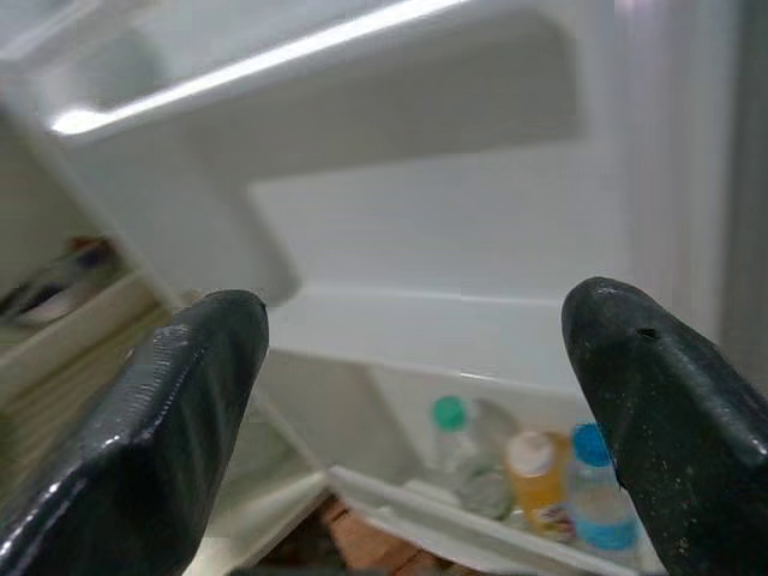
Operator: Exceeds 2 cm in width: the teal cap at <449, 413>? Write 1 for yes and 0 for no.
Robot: 1
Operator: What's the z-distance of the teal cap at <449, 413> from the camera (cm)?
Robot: 46.4 cm
